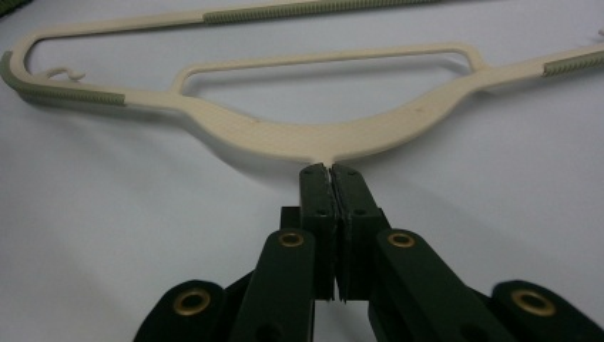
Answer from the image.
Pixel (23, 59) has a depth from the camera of 0.20 metres.
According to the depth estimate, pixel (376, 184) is 0.13 metres from the camera.
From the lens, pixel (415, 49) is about 0.17 metres away.
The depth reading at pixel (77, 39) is 0.21 metres.
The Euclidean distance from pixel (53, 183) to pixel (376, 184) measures 0.16 metres.
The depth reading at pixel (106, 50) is 0.20 metres.
